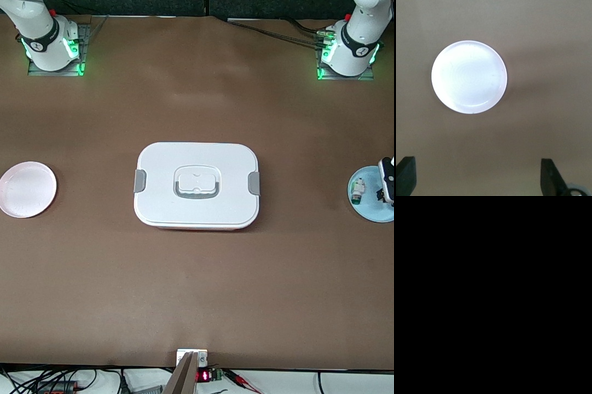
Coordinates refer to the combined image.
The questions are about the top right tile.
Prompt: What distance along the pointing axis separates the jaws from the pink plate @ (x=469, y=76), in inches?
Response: 15.0in

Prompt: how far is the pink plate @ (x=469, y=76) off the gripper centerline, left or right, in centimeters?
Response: 4.8cm left

